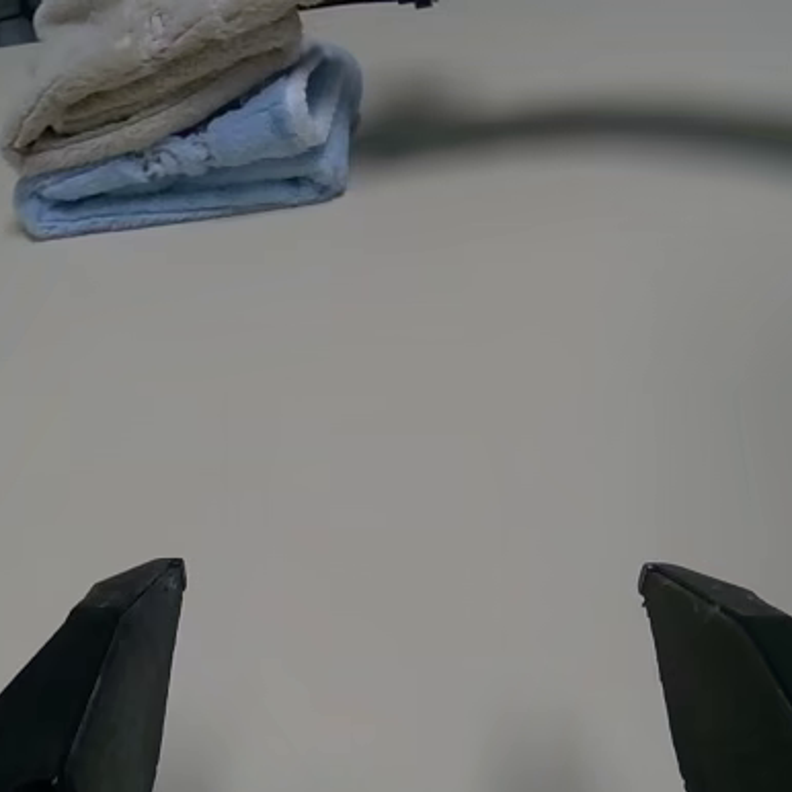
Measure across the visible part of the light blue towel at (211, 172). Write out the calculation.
True size ≈ 16.5 cm
Endpoints: (78, 235), (357, 104)
Size in pixels = √((357 − 78)² + (235 − 104)²) = 308 px
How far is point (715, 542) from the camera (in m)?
0.218
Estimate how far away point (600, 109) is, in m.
0.436
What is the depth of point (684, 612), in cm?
10.5
